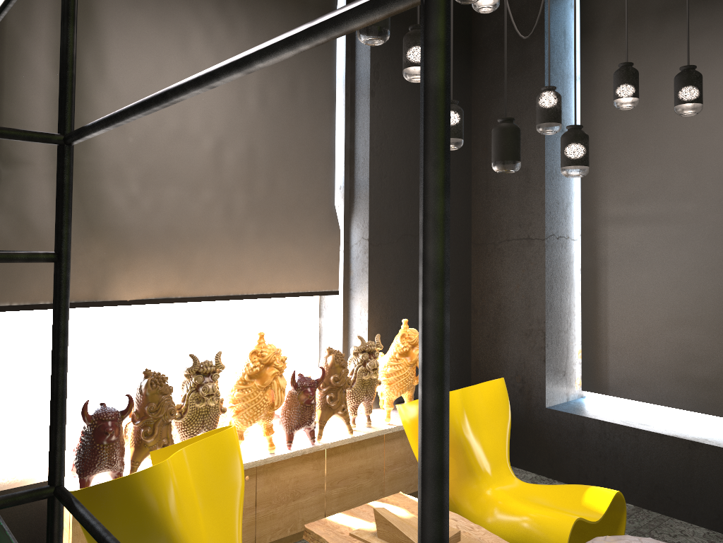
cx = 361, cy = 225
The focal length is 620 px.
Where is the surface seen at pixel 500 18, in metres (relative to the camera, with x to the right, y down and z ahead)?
(1.09, -1.63, 4.90)

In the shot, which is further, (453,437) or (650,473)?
(650,473)

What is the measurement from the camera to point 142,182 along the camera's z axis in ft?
11.5

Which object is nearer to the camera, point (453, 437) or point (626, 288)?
point (453, 437)

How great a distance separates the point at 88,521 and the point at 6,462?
3.10m

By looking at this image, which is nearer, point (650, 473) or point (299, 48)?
point (299, 48)

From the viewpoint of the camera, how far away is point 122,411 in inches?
109

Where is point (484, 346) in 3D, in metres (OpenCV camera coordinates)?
(0.97, 0.94, 4.92)

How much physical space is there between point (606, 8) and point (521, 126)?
1083 mm

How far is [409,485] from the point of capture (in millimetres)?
3984

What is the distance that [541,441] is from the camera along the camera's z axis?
4504mm

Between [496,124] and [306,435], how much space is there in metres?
2.75

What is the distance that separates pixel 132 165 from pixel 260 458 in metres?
1.73

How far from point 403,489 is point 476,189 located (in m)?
2.33

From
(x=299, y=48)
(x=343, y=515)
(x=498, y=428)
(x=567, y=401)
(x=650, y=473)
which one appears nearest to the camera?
(x=299, y=48)

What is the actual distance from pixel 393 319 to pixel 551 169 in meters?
1.60

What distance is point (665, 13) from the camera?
436cm

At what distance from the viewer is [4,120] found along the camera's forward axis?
3086 mm

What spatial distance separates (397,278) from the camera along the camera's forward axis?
4.50 m

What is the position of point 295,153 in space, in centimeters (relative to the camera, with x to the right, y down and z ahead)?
(-45, -49, 421)

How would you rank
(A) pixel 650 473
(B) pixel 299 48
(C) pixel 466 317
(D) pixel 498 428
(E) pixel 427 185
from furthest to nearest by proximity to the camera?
(C) pixel 466 317 → (A) pixel 650 473 → (D) pixel 498 428 → (B) pixel 299 48 → (E) pixel 427 185

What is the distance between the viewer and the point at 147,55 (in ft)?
11.6

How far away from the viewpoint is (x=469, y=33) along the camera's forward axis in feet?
16.7
